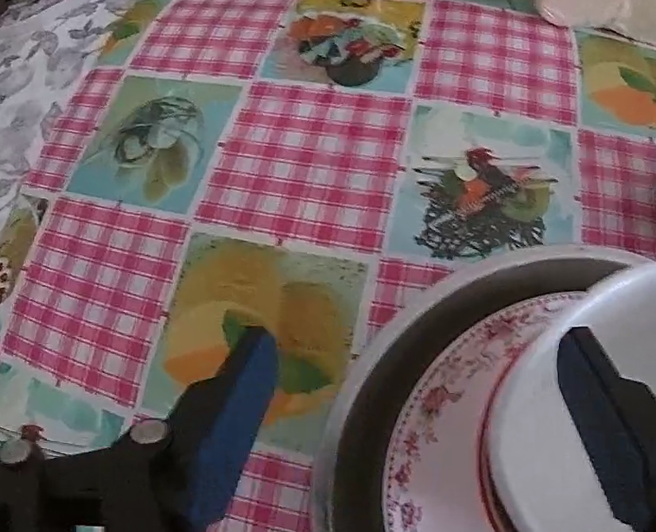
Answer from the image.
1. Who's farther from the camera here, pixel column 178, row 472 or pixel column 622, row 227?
pixel column 622, row 227
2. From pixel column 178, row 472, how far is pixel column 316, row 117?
296 millimetres
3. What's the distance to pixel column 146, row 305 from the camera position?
291 millimetres
